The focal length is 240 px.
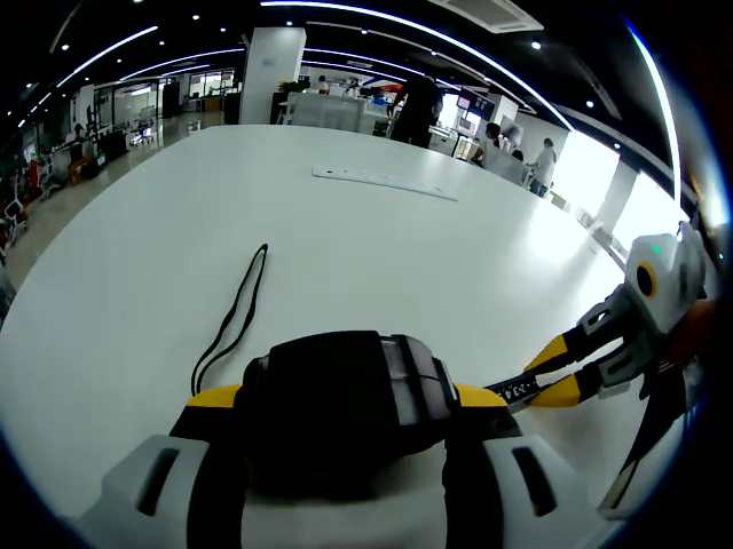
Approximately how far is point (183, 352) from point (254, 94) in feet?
17.84

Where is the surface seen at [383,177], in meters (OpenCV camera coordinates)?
(0.054, -0.199, 0.439)

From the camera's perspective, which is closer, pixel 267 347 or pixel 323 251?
pixel 267 347

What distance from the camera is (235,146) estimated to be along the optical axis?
471mm

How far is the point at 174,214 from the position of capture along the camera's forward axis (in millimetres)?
232

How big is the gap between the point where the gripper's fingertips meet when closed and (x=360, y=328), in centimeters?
6.4

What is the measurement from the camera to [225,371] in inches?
5.02

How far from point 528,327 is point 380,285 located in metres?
0.18

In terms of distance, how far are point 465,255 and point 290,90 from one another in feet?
11.25

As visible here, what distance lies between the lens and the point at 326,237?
0.25 metres

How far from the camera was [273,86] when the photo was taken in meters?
3.51

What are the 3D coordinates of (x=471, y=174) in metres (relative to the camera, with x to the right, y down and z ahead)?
(0.430, -0.392, 0.760)

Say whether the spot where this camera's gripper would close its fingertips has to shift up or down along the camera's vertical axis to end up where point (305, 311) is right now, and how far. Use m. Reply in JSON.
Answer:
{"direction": "up", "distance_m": 0.035}

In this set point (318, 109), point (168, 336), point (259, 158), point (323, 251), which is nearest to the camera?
point (168, 336)

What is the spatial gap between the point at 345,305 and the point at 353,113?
1549 millimetres

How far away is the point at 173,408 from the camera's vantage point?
0.10 meters

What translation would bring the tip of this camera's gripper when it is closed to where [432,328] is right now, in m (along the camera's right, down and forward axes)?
(0.060, -0.018, 0.073)

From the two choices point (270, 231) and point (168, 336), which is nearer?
point (168, 336)

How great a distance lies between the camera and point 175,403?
3.99 inches

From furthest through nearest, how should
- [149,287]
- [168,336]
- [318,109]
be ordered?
[318,109]
[149,287]
[168,336]

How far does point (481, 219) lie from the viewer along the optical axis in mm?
414

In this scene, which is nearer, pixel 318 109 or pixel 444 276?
pixel 444 276

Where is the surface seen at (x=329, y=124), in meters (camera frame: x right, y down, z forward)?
(-0.167, -0.995, 1.303)

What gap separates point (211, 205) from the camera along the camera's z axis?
258 mm

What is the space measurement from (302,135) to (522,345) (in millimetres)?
760

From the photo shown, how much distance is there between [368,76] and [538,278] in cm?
680.3

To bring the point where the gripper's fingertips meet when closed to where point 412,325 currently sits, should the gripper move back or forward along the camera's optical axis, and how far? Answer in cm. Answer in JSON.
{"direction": "forward", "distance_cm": 7.2}
